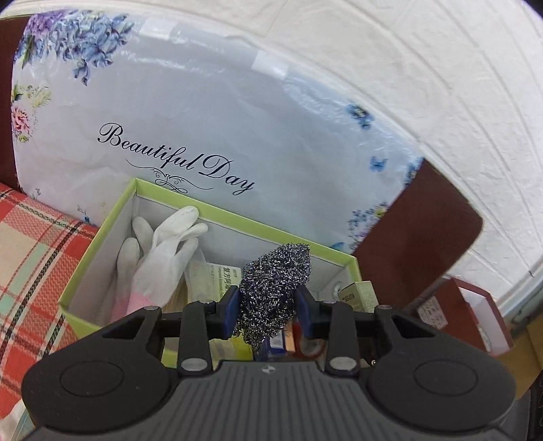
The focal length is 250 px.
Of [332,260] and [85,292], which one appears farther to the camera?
[332,260]

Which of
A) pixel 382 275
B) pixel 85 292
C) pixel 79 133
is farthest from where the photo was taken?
pixel 382 275

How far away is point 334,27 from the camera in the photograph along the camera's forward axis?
16.9cm

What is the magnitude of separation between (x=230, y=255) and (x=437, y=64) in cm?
32.8

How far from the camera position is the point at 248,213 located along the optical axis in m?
0.27

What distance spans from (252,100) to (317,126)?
62mm

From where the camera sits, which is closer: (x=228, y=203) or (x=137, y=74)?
(x=137, y=74)

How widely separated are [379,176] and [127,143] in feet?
0.86

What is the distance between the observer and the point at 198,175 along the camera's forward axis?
9.50 inches

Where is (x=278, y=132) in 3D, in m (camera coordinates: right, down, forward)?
(0.010, -0.088, 0.216)

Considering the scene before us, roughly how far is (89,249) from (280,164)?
18.7 cm

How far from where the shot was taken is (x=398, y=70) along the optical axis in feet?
0.63

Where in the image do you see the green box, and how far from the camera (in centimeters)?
[217, 217], 26.5 centimeters

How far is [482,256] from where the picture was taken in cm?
37.9

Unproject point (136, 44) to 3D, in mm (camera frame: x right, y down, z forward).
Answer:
(-114, -161, 152)

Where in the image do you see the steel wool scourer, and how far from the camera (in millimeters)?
(274, 288), 143 millimeters

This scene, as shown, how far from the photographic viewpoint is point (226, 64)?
17.5cm

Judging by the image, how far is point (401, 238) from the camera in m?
0.31

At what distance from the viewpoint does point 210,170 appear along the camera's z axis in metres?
0.24

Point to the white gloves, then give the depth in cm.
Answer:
(163, 250), 23.9 cm
